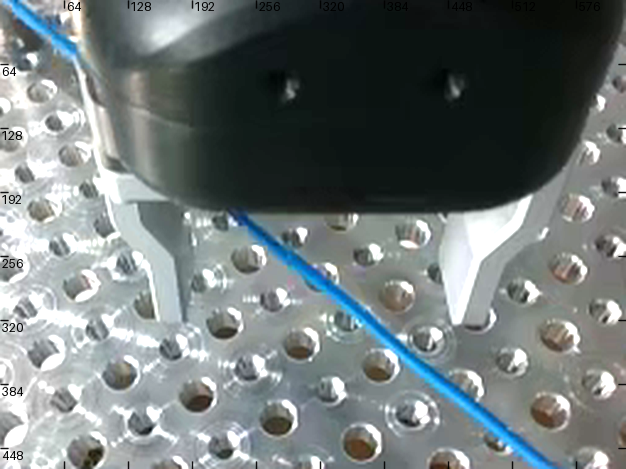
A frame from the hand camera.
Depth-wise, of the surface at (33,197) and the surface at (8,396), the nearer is the surface at (8,396).
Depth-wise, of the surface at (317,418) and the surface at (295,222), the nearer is the surface at (317,418).
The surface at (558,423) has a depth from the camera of 7.0 inches.
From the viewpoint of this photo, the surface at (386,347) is 7.2 inches away.
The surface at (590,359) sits 7.3 inches from the camera.
